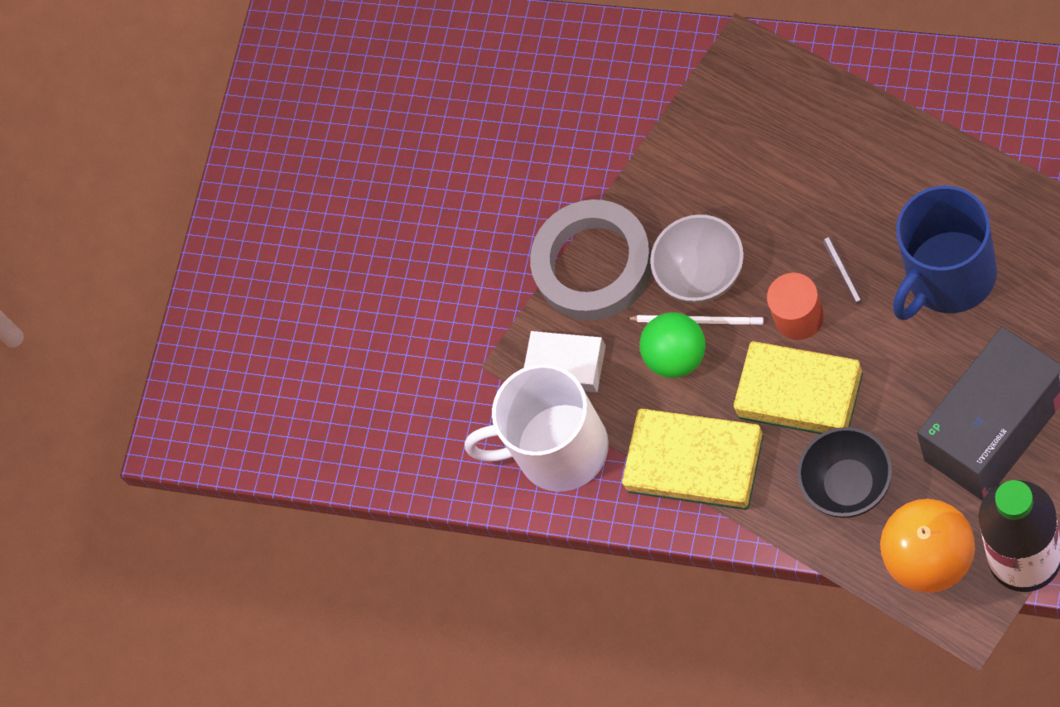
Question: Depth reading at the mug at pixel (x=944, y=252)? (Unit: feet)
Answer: Around 8.3 ft.

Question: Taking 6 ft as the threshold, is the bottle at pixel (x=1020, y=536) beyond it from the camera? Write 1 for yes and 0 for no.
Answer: 1

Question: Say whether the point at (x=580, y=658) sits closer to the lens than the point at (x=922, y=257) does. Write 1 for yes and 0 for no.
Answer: 0

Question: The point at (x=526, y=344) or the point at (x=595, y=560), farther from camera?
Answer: The point at (x=595, y=560).

